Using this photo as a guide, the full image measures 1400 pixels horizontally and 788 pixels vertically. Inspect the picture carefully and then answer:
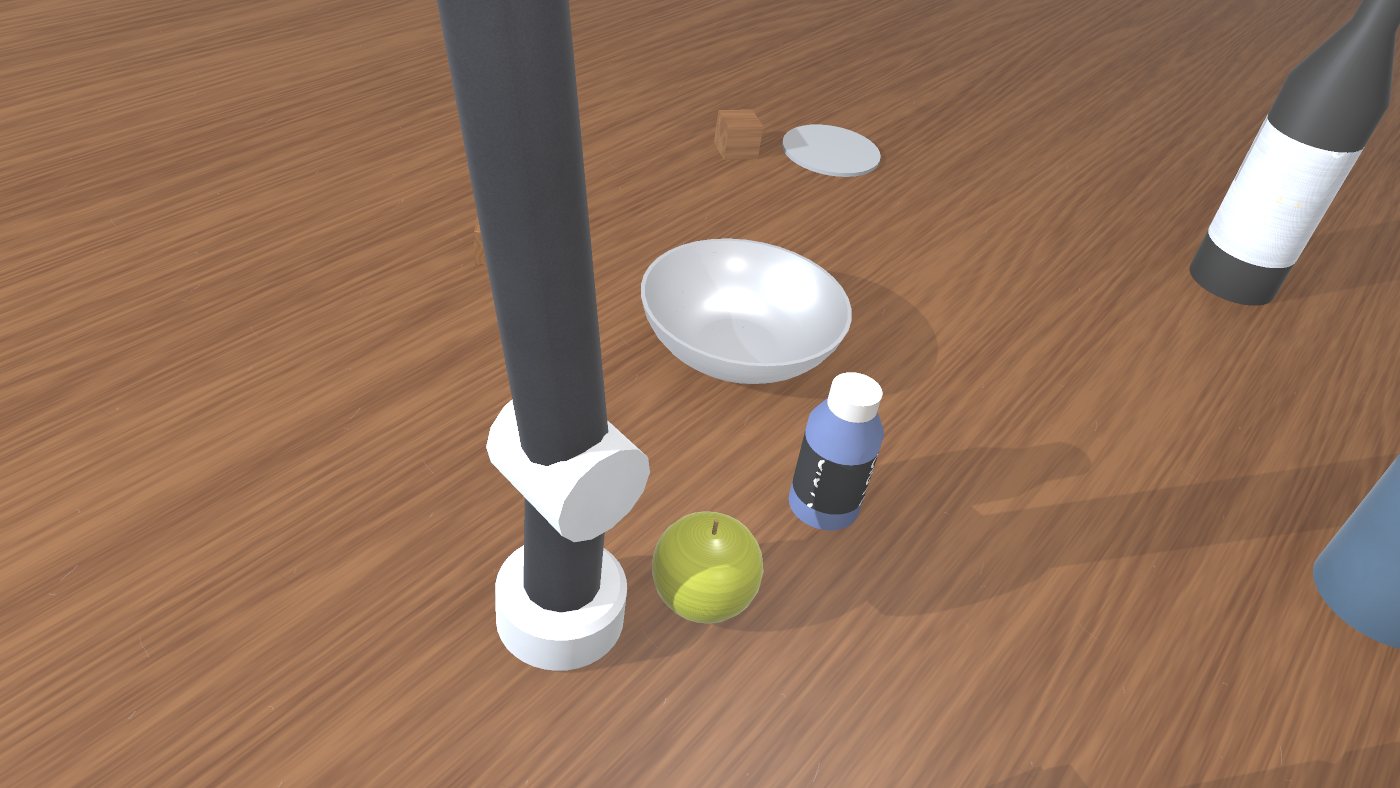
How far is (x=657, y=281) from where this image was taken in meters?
0.772

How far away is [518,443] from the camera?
476 millimetres

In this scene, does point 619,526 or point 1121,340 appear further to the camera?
point 1121,340

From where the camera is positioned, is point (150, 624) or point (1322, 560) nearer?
point (150, 624)

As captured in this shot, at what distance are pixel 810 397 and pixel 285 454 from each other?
1.164ft

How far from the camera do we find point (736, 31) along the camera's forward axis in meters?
1.238

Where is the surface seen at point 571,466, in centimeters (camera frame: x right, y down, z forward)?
(-5.7, 3.2, 45.9)

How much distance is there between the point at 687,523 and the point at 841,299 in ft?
0.875

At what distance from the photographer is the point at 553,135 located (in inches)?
13.55

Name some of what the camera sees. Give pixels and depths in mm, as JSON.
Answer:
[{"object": "bowl", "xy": [744, 309], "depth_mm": 807}, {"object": "bottle", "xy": [838, 454], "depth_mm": 608}]

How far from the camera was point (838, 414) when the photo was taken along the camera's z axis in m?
0.602

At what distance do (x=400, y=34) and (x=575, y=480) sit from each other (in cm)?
83.5

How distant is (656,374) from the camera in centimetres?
74.5

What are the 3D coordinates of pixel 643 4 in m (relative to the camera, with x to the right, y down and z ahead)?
(-0.069, -0.478, 1.267)

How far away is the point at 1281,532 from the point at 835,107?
2.061 ft

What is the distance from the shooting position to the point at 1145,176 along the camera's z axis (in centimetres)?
107.7

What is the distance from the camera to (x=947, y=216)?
965 millimetres

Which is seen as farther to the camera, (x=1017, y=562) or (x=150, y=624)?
(x=1017, y=562)
